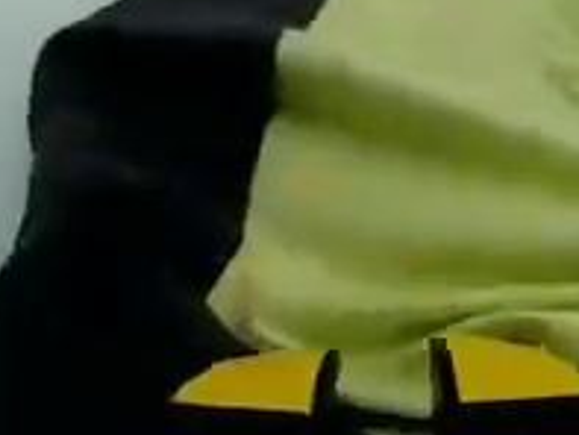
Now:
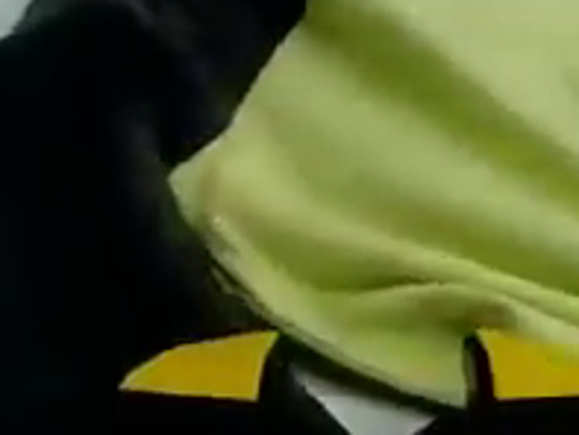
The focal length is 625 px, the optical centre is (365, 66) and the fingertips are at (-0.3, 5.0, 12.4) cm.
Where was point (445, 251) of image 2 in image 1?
[472, 284]
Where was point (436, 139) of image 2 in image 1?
[436, 179]
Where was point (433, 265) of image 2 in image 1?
[465, 302]
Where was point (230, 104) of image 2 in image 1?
[237, 216]
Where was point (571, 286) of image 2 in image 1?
out of view
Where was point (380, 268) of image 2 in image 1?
[416, 320]
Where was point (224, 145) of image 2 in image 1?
[245, 257]
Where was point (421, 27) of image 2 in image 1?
[390, 73]
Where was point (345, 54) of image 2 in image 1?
[326, 128]
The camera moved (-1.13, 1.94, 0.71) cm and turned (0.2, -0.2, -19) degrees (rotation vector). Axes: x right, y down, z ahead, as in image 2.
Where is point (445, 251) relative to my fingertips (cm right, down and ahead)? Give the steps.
In image 1: (472, 284)
Lens distortion: too large to triangulate
Depth by eye ≈ 15.7 cm
Right of the camera ≈ 2.1 cm
Down from the camera ≈ 4.8 cm
From the fingertips = (right, down, depth) − fingertips = (2.1, 4.8, 15.7) − (-0.3, 5.0, 12.4) = (2.4, -0.2, 3.3) cm
Between the fingers? no
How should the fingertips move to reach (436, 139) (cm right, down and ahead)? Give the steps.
In image 1: (436, 179)
Lens distortion: small
With the camera's turn undone = (436, 179) rotated by (-0.2, 0.2, 19) degrees = (397, 199)
Disparity in y = 199 − 139 = 60 px
Pixels from centre = 199 − 66 = 133 px
Depth = (focal length × move down − pixels from centre × move ahead) ÷ disparity = (625 × 1.94 − 133 × 0.71) ÷ 60 = (1212.5 − 94.43) ÷ 60 = 1118.07 ÷ 60 = 18.6 cm
Right of the camera = (x − centre x) × depth ÷ focal length = (436 − 365) × 18.6 ÷ 625 = 2.1 cm
Down from the camera = (y − centre y) × depth ÷ focal length = (139 − 66) × 18.6 ÷ 625 = 2.2 cm
From the fingertips = (right, down, depth) − fingertips = (2.1, 2.2, 18.6) − (-0.3, 5.0, 12.4) = (2.4, -2.8, 6.2) cm
Between the fingers? no
